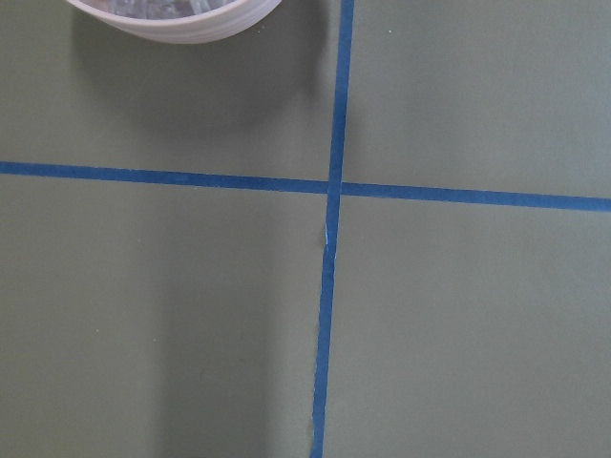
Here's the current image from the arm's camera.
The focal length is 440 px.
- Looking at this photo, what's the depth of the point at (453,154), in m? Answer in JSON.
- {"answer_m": 0.341}
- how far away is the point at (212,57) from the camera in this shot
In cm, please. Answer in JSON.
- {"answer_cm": 34.9}
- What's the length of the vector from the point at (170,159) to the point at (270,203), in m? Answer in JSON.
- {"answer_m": 0.087}
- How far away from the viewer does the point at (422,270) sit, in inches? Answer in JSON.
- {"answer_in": 13.4}
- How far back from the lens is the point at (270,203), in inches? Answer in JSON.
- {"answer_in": 13.6}
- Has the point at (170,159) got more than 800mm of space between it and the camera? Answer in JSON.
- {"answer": false}
